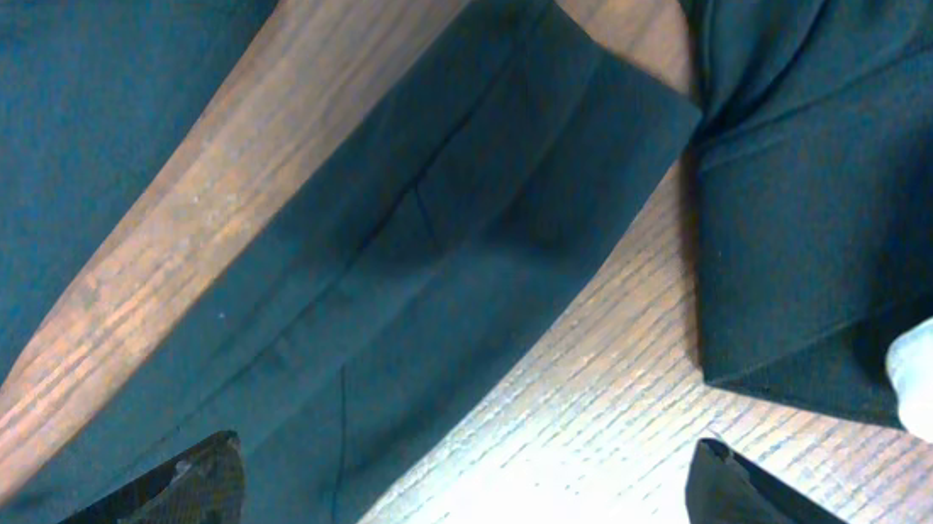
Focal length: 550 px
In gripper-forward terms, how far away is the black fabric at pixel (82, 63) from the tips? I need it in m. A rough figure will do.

approx. 0.15m

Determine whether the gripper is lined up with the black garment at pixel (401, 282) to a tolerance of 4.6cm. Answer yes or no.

yes

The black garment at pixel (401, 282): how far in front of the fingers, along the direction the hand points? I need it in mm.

approx. 101mm

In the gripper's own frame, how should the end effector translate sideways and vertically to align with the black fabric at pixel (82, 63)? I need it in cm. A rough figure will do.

left: 15cm, up: 6cm

